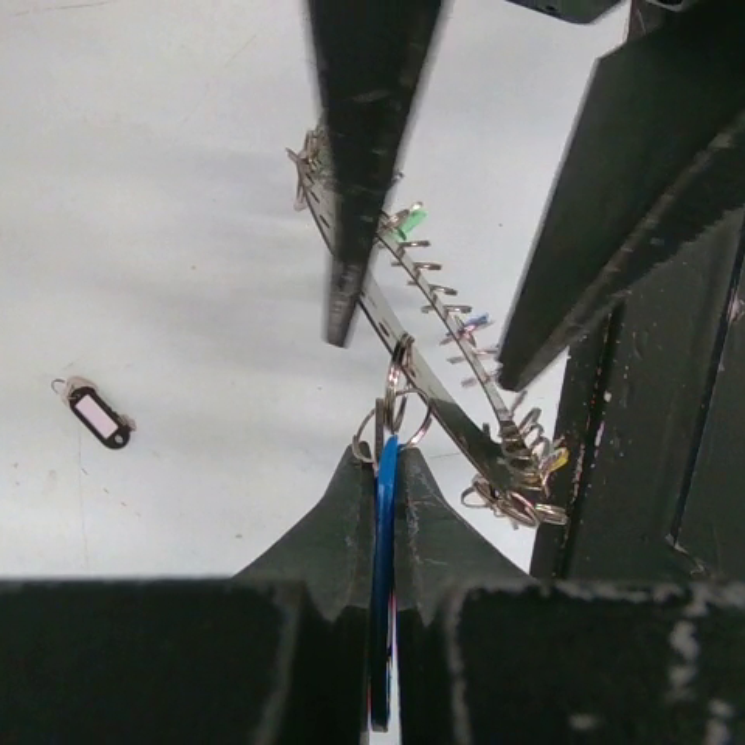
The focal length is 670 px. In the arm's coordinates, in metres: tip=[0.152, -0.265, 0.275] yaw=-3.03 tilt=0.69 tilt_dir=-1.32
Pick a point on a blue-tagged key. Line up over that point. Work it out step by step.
Blue-tagged key: pixel (384, 511)
Spot straight below the gripper: (442, 323)
Error right in the picture: about 0.006 m (measured parallel to the ground, though from here the point appears left of the landing spot)
Error up in the picture: about 0.006 m (measured parallel to the ground, though from here the point appears below the landing spot)
Picture right, in the arm's axes = (cos(yaw), sin(yaw)) = (cos(-3.03), sin(-3.03)) = (-0.994, -0.111)
Picture up, in the arm's axes = (-sin(yaw), cos(yaw)) = (0.111, -0.994)
Move = error right * picture right + error up * picture up = 0.006 * (-0.994, -0.111) + 0.006 * (0.111, -0.994) = (-0.005, -0.007) m
New position = tip + move = (0.152, -0.265) + (-0.005, -0.007) = (0.147, -0.272) m
Distance to move = sqrt((-0.005)^2 + (-0.007)^2) = 0.009 m
Lined up already (within 0.02 m)? 0.009 < 0.02, so yes
